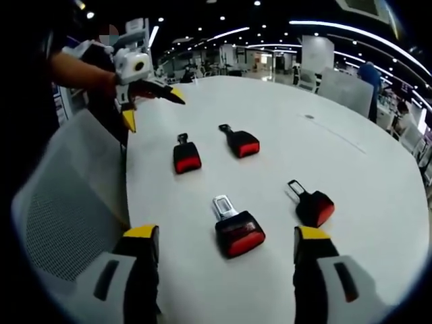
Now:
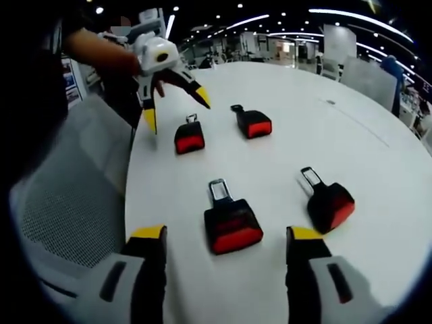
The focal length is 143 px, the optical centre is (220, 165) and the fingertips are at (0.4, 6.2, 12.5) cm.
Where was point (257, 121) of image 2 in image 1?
[247, 142]
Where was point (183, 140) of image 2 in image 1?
[181, 161]
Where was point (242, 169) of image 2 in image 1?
[237, 185]
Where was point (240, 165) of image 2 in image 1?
[235, 182]
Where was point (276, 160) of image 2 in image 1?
[265, 175]
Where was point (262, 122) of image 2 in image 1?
[252, 143]
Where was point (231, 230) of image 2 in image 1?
[240, 236]
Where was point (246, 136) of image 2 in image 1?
[237, 155]
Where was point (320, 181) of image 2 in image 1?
[304, 190]
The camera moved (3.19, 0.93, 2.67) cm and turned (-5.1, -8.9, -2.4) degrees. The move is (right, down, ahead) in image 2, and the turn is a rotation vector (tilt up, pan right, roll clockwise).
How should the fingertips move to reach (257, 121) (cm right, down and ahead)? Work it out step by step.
Same point in image 1: (247, 142)
Lens distortion: too large to triangulate
Estimated depth ≈ 22.8 cm
Right of the camera ≈ 6.2 cm
Down from the camera ≈ -7.3 cm
From the fingertips = (right, down, depth) − fingertips = (6.2, -7.3, 22.8) − (0.4, 6.2, 12.5) = (5.8, -13.5, 10.3) cm
Between the fingers? no
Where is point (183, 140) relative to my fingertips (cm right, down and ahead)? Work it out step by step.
Same point in image 1: (181, 161)
Lens distortion: small
Corrected for the turn = (181, 161) rotated by (5.1, 8.9, 2.4) degrees = (204, 147)
Disparity in x = 204 − 183 = 21 px
Pixels from centre = 204 − 220 = -16 px
Depth = (focal length × move right − pixels from centre × move ahead) ÷ disparity = (143 × 3.19 − (-16) × 2.67) ÷ 21 = (456.17 − (-42.72)) ÷ 21 = 498.89 ÷ 21 = 23.8 cm
Right of the camera ≈ -6.5 cm
Down from the camera ≈ -4.3 cm
From the fingertips = (right, down, depth) − fingertips = (-6.5, -4.3, 23.8) − (0.4, 6.2, 12.5) = (-6.9, -10.5, 11.3) cm
Between the fingers? no
